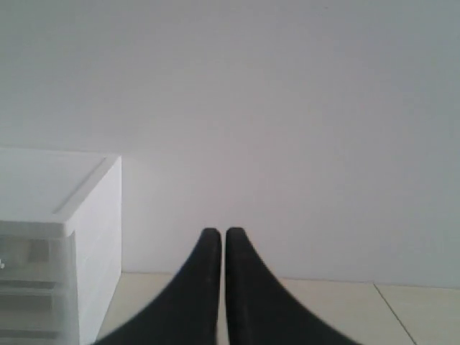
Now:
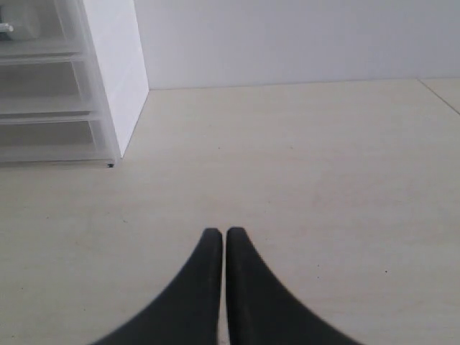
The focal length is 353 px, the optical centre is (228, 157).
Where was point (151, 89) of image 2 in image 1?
[123, 272]
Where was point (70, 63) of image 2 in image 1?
[49, 289]
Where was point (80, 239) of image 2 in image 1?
out of view
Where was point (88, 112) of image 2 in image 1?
[57, 334]
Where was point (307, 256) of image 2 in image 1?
out of view
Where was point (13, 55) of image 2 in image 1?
out of view
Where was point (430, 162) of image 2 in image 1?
out of view
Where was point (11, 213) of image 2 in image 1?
out of view
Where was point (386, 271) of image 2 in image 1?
out of view
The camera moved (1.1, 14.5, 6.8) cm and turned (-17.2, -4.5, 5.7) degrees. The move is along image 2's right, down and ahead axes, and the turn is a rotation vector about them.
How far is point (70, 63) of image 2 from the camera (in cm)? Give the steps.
Match in image 1: (49, 289)
Lens distortion: small
With the camera's turn undone = (49, 289) rotated by (17.2, 4.5, -5.7) degrees = (101, 189)
Parallax in y = 189 - 63 = 126 px
Pixels from centre = 189 - 157 = 32 px
Depth = (focal length * move down - pixels from centre * move ahead) / parallax = (353 * 14.5 - 32 * 6.8) / 126 = (5118.5 - 217.6) / 126 = 4900.9 / 126 = 38.9 cm
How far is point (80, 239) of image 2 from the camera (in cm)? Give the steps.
Match in image 1: out of view, so can't triangulate
Estimated depth ≈ 36.3 cm
